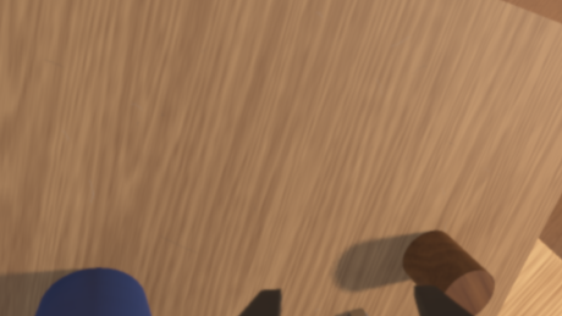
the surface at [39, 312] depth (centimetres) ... 22.6
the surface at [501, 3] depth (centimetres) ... 25.3
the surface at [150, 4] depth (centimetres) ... 20.3
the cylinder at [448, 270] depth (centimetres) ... 27.6
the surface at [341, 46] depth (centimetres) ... 23.6
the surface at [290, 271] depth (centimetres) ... 28.6
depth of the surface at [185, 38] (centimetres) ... 21.3
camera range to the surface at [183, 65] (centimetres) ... 21.8
